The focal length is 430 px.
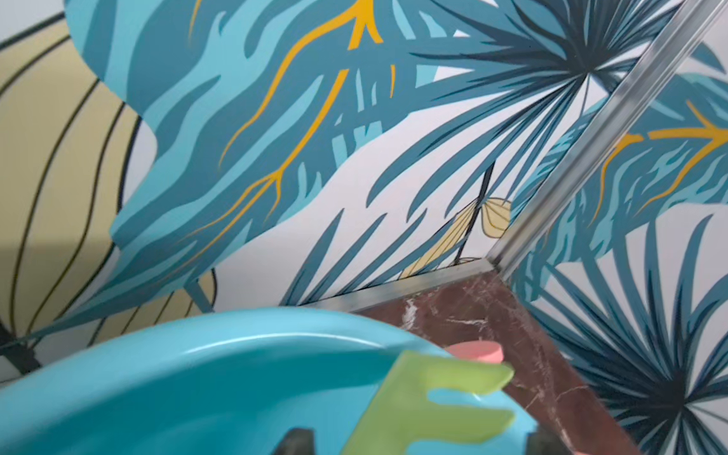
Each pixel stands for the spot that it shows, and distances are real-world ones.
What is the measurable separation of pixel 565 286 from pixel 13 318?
572 millimetres

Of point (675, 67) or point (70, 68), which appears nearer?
point (70, 68)

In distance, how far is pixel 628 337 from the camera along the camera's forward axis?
20.46 inches

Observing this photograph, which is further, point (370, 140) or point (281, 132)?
point (370, 140)

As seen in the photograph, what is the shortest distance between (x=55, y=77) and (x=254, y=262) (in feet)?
0.589

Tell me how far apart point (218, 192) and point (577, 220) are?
475mm

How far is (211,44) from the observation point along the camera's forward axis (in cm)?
21.0

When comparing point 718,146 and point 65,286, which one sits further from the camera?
point 718,146

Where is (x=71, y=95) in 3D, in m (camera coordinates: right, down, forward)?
(-0.123, -0.054, 0.197)

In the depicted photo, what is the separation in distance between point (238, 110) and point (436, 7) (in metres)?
0.136

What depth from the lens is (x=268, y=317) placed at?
139mm

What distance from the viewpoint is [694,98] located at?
17.33 inches

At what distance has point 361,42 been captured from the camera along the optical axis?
0.830 ft

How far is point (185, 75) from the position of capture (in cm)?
21.4

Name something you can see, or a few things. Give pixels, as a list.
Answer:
- green rake (423,429)

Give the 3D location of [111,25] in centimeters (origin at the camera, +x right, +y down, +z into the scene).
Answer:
(-10.2, -7.8, 18.5)

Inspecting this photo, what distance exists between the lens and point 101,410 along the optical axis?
0.113m

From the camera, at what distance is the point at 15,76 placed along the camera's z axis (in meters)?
0.182
